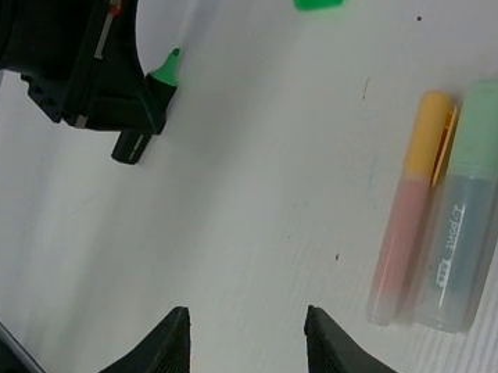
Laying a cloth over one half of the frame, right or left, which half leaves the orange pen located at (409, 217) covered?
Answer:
right
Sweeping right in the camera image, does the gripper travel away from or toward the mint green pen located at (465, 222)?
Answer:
toward
